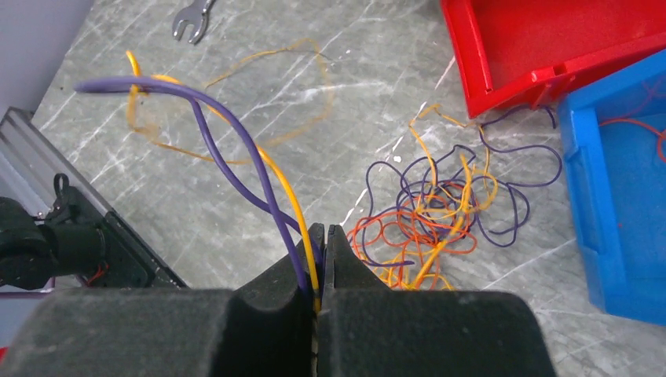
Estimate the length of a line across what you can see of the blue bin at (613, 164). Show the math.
Physical size ≈ 15.3 cm
Edge pixels: (611, 75), (611, 313)
Apparent size = 313 - 75 = 238 px
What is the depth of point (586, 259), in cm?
24.6
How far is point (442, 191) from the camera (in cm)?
31.5
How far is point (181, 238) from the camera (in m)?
0.407
